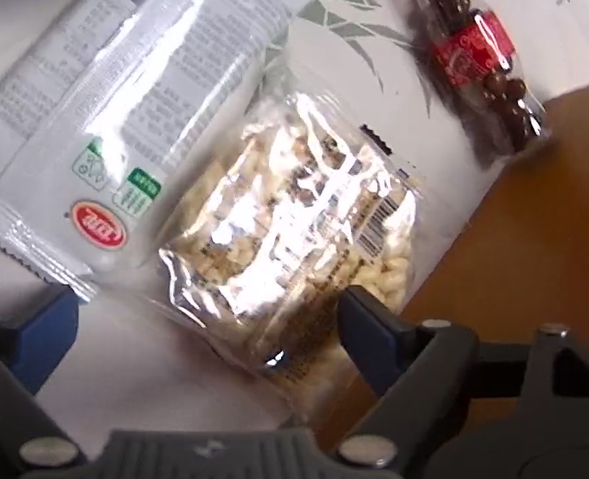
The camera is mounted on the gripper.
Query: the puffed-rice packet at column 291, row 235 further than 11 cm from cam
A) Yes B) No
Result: A)
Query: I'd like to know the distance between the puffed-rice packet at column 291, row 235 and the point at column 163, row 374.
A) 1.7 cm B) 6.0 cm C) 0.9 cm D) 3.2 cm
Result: B)
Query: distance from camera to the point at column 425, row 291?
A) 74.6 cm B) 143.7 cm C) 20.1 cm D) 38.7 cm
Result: C)
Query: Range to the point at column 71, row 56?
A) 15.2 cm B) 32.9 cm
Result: A)
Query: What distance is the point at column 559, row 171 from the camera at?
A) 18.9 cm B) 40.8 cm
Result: A)
